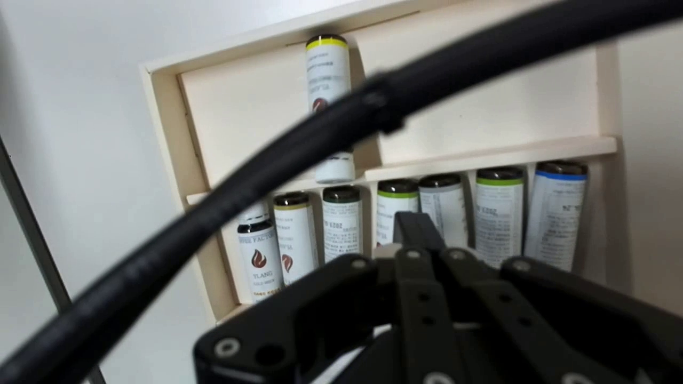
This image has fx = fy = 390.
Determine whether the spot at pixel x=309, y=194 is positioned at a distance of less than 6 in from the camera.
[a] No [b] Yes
[a]
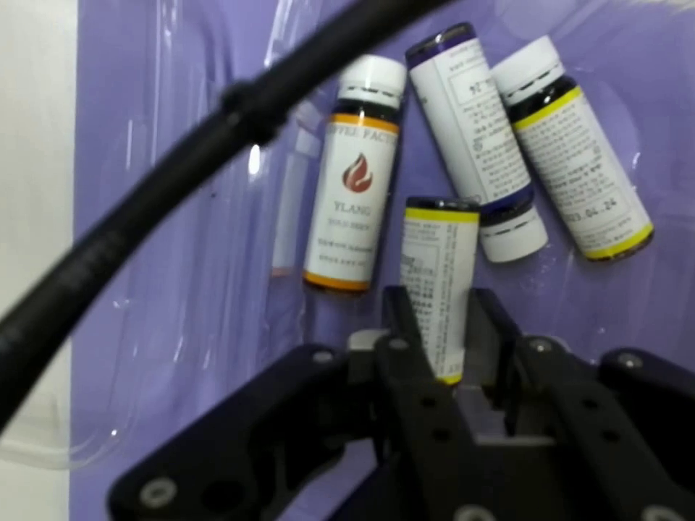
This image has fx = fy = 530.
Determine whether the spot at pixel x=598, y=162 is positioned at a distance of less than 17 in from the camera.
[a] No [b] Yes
[b]
